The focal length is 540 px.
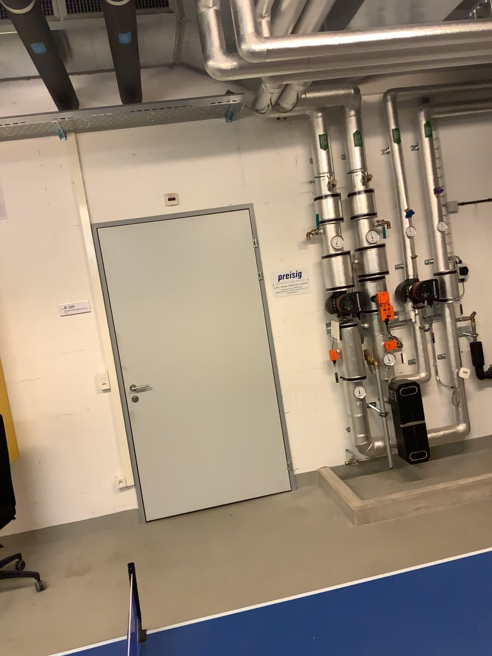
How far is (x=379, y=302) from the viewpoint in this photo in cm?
403

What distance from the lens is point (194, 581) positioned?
10.1 feet

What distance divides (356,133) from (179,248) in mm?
1642

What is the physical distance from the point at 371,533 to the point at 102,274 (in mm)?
2523

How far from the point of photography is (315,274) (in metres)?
4.23

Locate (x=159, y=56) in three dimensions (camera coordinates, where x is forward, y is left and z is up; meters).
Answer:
(3.72, 0.59, 1.80)

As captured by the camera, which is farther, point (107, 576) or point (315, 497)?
point (315, 497)

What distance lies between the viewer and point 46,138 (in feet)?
12.7

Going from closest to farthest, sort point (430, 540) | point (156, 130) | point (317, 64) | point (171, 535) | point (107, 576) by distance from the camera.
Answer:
point (317, 64) < point (430, 540) < point (107, 576) < point (171, 535) < point (156, 130)

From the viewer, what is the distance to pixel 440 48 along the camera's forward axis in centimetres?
285

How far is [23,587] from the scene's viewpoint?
11.0ft

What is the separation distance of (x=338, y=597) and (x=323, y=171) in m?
3.29

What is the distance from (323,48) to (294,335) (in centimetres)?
214

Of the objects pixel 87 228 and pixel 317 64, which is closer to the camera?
pixel 317 64

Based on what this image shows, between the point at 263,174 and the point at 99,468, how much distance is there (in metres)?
2.53

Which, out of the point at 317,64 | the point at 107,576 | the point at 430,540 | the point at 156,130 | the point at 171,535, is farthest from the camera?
the point at 156,130

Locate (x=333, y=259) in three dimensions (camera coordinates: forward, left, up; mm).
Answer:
(4020, -651, 457)

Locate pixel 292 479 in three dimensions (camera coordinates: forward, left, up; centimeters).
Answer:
(427, -37, -124)

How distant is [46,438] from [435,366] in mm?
3042

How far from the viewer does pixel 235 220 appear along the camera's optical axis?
162 inches

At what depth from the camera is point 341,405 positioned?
4320 millimetres

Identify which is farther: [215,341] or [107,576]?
[215,341]

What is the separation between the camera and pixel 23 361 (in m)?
3.91
